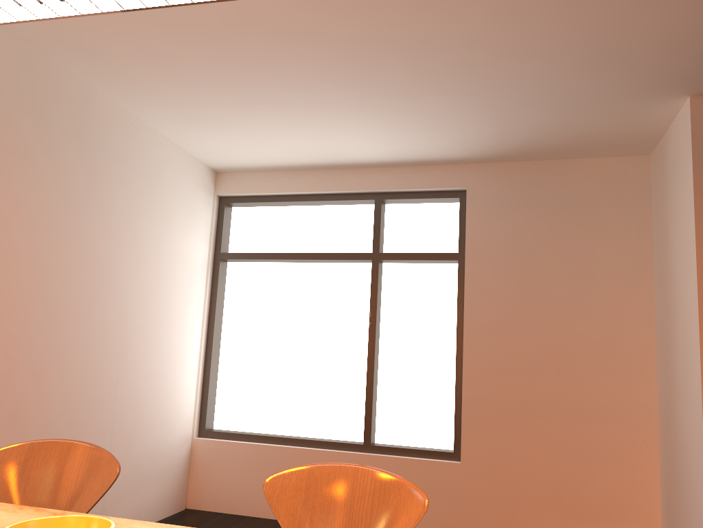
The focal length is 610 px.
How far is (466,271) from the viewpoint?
195 inches

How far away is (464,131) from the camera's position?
14.5ft

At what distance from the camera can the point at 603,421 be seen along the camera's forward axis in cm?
447

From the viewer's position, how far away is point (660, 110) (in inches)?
154

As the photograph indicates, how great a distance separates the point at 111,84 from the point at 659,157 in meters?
3.83

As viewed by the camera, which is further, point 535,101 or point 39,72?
point 535,101

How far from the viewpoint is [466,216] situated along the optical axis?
5.02 m

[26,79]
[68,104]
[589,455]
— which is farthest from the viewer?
[589,455]

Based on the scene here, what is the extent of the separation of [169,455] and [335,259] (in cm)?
212

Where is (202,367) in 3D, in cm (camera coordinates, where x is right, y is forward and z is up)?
(-134, 547, -93)

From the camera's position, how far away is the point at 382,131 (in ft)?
14.8

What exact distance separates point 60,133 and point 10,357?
1.36 m

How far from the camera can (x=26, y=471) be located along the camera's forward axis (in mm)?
1687

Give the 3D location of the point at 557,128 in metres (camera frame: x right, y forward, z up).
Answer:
(1.45, 4.28, 0.95)

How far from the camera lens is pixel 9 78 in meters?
3.32

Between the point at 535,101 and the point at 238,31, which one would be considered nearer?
the point at 238,31

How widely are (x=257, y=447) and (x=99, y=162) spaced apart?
264 cm

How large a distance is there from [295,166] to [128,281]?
71.0 inches

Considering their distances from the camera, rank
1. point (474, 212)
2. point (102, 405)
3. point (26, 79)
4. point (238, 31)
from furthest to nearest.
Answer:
point (474, 212) → point (102, 405) → point (26, 79) → point (238, 31)

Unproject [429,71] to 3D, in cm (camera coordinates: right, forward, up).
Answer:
(45, 354, 112)

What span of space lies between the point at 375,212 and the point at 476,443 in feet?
6.82

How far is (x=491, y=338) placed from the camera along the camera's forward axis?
189 inches

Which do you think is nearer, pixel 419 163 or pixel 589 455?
pixel 589 455
